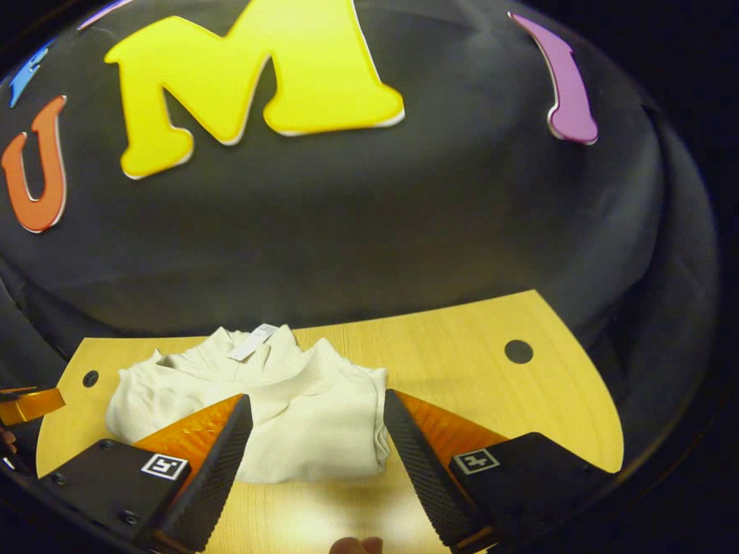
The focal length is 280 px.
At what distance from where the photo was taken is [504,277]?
0.470 m

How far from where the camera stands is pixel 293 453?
10.08 inches

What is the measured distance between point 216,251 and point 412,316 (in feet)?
1.140

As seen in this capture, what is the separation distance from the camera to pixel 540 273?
48.1 centimetres

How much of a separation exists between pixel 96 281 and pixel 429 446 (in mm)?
575

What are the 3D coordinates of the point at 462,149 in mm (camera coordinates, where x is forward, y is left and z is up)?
(292, -125, 180)

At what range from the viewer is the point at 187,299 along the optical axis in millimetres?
377

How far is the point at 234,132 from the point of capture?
0.758 feet

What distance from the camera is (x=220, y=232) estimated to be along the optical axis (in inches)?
12.33

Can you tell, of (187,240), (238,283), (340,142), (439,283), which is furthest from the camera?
(439,283)

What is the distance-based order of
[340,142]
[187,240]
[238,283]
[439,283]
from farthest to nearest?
[439,283], [238,283], [187,240], [340,142]

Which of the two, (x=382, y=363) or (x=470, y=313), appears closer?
(x=382, y=363)

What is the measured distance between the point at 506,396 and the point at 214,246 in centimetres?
49.1

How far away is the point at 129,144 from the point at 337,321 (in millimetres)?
466

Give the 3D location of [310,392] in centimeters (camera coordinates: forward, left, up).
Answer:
(33.9, 7.6, -18.5)

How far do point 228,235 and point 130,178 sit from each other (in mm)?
177

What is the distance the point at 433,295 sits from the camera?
470 mm

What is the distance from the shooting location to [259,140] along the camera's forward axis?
24.7cm

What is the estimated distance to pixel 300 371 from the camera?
1.174ft

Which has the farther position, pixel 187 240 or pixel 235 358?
pixel 235 358

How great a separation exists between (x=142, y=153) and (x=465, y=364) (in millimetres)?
568

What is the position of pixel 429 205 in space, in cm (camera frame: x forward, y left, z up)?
(34.2, -8.3, 10.7)

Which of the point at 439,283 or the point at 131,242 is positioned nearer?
the point at 131,242
